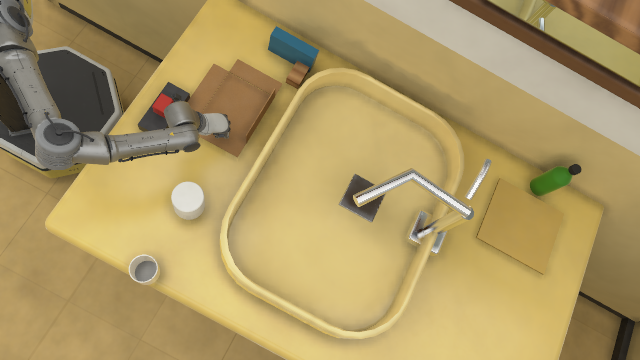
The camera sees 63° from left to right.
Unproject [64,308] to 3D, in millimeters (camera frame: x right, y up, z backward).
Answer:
(-1120, -563, -2271)

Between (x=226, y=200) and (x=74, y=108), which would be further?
(x=74, y=108)

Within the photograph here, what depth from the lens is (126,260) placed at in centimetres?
156.3

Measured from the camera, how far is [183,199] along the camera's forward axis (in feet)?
5.054

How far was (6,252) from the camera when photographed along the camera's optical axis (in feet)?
7.519

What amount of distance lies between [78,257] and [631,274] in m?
2.481

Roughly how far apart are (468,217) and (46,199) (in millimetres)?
1918

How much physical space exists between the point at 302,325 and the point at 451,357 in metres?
0.496

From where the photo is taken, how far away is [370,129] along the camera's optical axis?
1829mm

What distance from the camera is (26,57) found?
1335 millimetres

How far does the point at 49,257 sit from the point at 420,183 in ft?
5.804

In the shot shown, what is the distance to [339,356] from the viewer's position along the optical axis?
160.0 cm

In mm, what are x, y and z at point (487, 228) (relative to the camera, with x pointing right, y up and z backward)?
(586, -170, -1812)

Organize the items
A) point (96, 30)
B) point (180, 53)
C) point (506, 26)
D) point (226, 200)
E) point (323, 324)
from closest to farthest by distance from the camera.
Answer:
point (506, 26) → point (323, 324) → point (226, 200) → point (180, 53) → point (96, 30)

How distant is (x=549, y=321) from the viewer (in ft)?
5.800

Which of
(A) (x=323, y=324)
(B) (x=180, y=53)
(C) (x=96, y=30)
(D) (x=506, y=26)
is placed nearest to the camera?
(D) (x=506, y=26)

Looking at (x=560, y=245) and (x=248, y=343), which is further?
(x=248, y=343)

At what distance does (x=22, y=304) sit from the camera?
224.4cm

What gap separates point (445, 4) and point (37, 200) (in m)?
1.981

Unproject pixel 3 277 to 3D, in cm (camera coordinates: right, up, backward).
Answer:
(-138.1, -42.5, -226.0)

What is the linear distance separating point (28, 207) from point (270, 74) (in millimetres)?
1363

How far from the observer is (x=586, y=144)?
169.4 cm

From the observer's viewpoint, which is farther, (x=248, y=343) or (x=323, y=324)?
(x=248, y=343)
